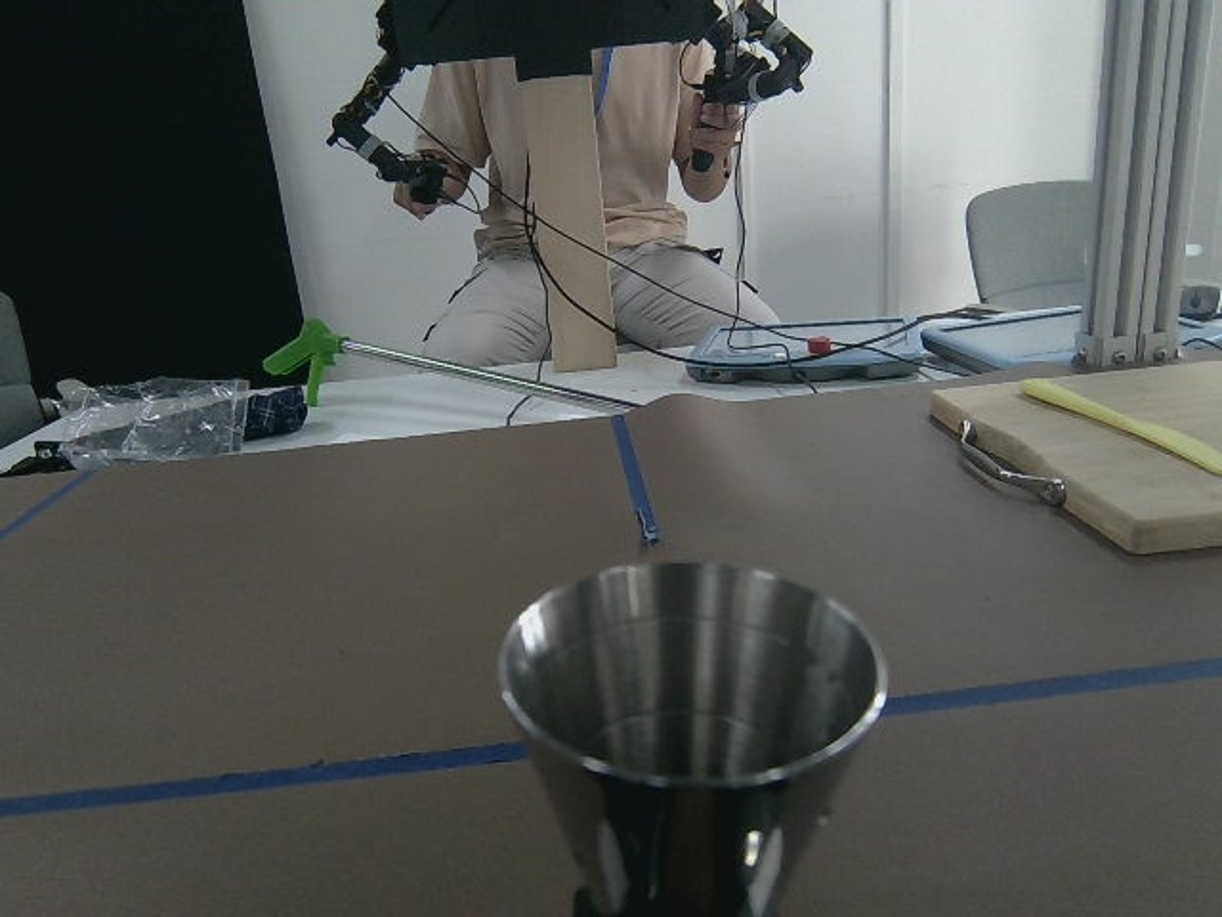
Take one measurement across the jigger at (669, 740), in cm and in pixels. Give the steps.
Physical span ≈ 6.7 cm
Opposite edges: (524, 740), (858, 740)
Span in pixels = 858 − 524 = 334 px
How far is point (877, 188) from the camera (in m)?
2.545
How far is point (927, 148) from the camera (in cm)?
251.9
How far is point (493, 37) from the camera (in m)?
1.141
